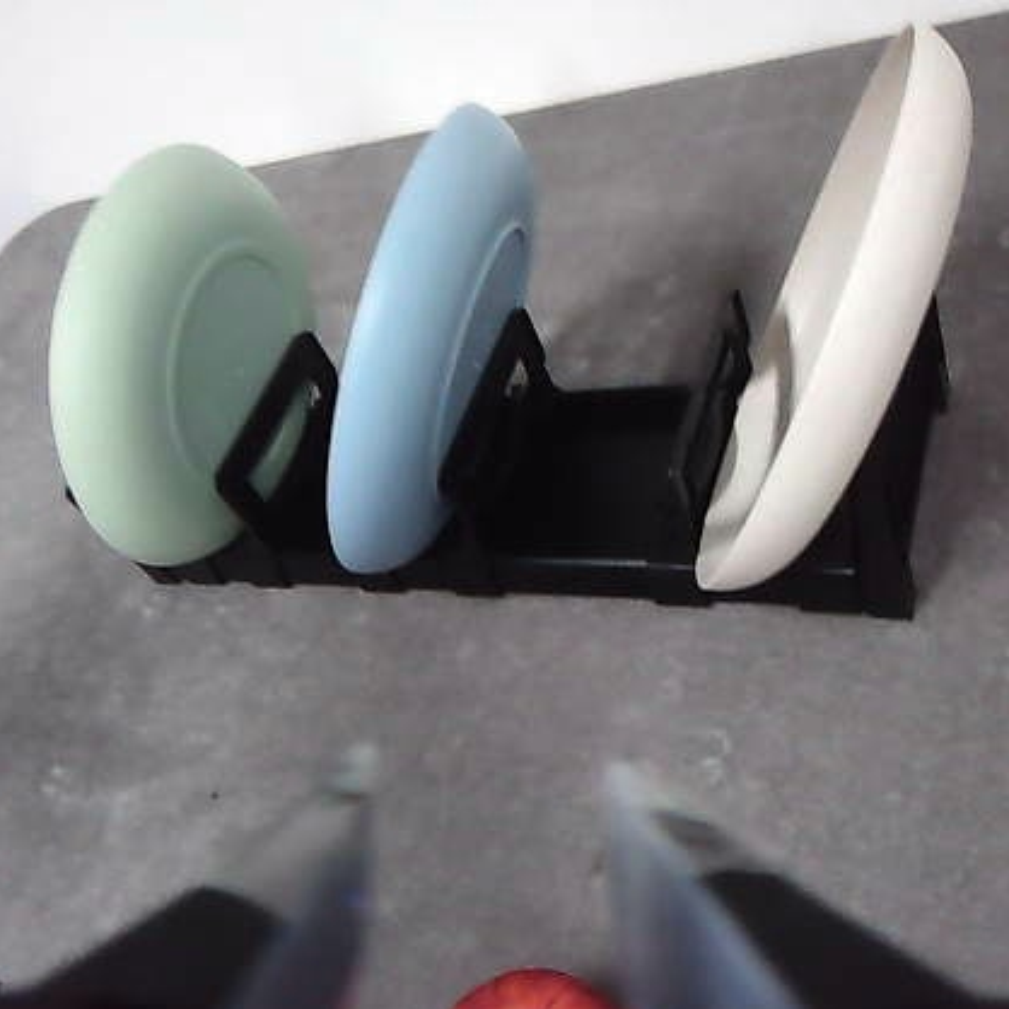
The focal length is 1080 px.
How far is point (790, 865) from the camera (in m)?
0.372
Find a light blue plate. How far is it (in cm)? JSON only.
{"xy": [423, 334], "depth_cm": 37.5}
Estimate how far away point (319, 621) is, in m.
0.537
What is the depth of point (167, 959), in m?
0.084
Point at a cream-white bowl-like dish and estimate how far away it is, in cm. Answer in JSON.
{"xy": [843, 327], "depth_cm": 29.1}
